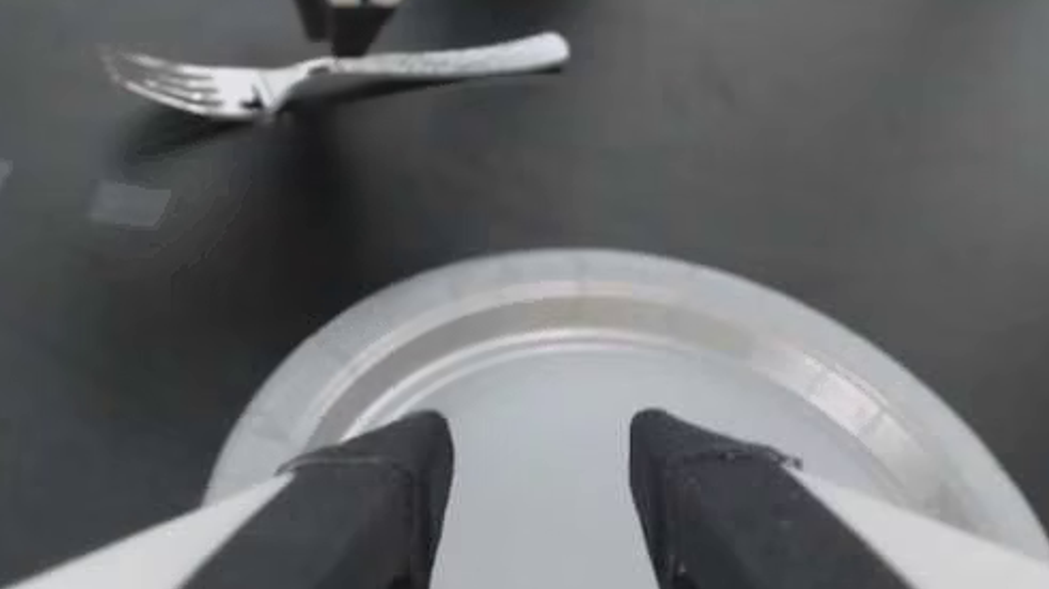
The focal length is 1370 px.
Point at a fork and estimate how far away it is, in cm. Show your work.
Position in the image: (227, 94)
Edges: (123, 87), (535, 73)
Apparent size = √((535 − 123)² + (87 − 73)²) = 412 px
Real size ≈ 16.1 cm
Distance from the camera = focal length × real size ÷ apparent size = 1370 × 16.1 ÷ 412 = 53.5 cm
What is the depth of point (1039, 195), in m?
0.57
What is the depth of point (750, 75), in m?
0.58
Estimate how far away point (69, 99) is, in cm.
49.0
